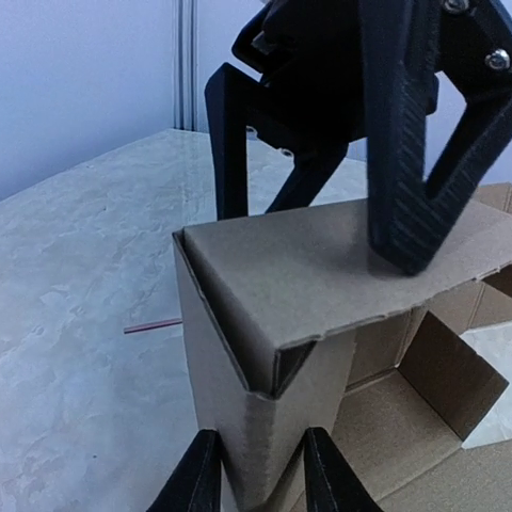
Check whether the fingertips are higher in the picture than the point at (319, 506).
yes
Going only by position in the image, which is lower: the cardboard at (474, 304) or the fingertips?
the fingertips
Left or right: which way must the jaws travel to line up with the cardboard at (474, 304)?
right
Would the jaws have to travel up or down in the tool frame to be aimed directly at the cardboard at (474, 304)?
down
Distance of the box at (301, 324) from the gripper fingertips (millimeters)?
roughly 50 mm
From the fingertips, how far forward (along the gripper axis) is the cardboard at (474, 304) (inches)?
roughly 4.3 in
